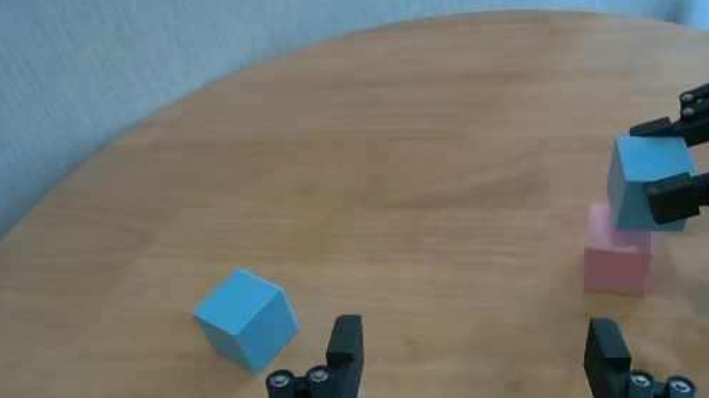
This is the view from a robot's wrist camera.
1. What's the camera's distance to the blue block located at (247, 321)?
It's roughly 24.7 cm from the lens.
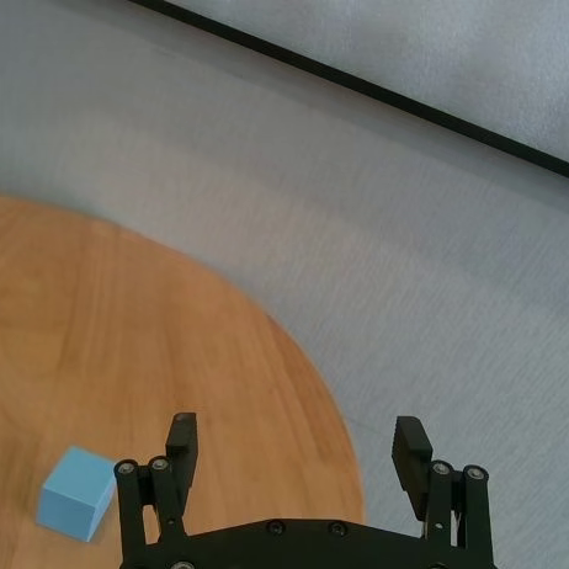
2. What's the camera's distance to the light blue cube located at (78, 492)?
It's roughly 24.4 cm from the lens.
